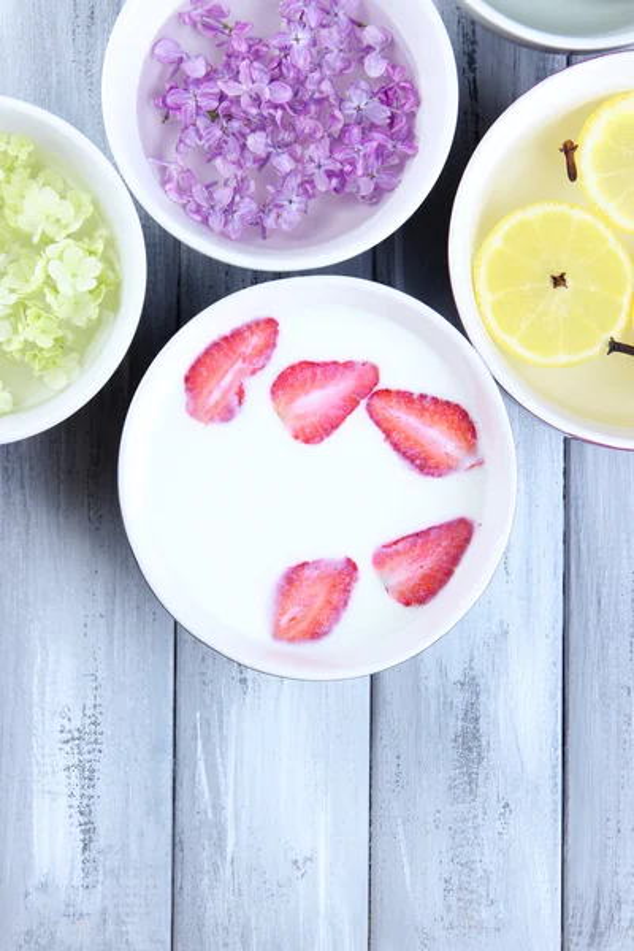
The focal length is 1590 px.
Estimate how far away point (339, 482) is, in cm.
55.6
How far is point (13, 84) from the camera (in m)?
0.578
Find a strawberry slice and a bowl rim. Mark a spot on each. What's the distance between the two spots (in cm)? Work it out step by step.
Strawberry slice: pixel (427, 431), depth ≈ 55.5 cm
Bowl rim: pixel (504, 468), depth ≈ 54.7 cm
Difference across the image ≈ 2.9 cm
Depth difference = 55.5 - 54.7 = 0.8 cm
Straight-line distance = sqrt(difference across the image^2 + depth difference^2) = sqrt(2.9^2 + 0.8^2) = 3.0 cm
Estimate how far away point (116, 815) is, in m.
0.594
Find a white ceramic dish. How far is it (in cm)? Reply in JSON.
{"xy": [309, 490], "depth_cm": 55.5}
